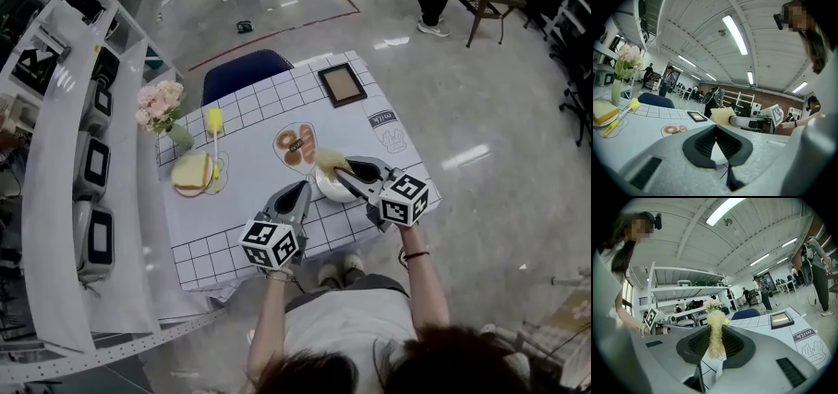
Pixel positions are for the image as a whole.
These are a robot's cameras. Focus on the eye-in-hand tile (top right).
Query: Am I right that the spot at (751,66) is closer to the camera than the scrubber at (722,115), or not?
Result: no
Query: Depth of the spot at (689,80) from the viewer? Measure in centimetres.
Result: The spot at (689,80) sits about 484.8 cm away.
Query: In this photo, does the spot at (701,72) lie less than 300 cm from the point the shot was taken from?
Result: no
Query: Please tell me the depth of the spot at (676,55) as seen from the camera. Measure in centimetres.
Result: I'd say 277.5 cm.
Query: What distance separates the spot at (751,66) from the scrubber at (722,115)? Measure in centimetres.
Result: I get 312.3 cm.
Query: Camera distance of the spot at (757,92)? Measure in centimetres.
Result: Somewhere near 355.3 cm.
